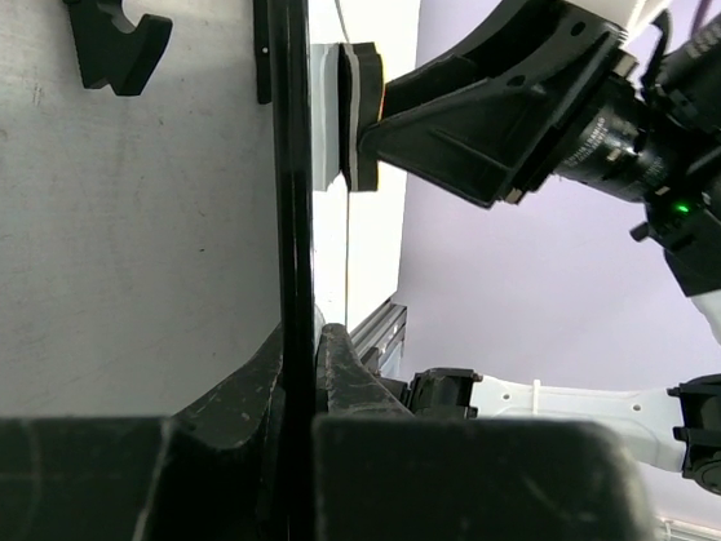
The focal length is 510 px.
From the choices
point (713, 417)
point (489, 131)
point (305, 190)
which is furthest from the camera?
point (713, 417)

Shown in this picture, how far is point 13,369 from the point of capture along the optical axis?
171 mm

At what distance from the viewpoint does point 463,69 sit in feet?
0.919

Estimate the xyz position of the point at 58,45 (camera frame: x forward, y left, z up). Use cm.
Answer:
(17.4, 10.8, 8.0)

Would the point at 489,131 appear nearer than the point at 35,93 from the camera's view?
No

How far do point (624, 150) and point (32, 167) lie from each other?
0.295 meters

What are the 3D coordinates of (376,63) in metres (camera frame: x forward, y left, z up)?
(0.239, -0.007, 0.097)

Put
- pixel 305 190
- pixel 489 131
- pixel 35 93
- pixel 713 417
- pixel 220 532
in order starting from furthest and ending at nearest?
1. pixel 713 417
2. pixel 489 131
3. pixel 35 93
4. pixel 305 190
5. pixel 220 532

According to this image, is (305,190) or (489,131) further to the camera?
(489,131)

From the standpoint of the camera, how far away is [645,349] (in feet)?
2.579

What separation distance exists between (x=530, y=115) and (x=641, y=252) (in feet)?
1.999

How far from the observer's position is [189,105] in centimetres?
25.1

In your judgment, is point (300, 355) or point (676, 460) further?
point (676, 460)

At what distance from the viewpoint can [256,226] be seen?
1.100 ft

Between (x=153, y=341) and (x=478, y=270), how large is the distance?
661mm

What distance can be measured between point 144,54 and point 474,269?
2.358ft

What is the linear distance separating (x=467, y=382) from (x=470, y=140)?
0.369 m

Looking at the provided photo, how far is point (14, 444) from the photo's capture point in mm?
32

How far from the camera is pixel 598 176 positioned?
1.012 feet

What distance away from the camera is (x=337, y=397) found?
0.289 feet

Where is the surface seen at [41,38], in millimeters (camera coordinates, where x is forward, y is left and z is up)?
(168, 110, 80)

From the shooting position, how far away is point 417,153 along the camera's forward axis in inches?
10.27

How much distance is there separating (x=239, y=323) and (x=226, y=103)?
137 mm
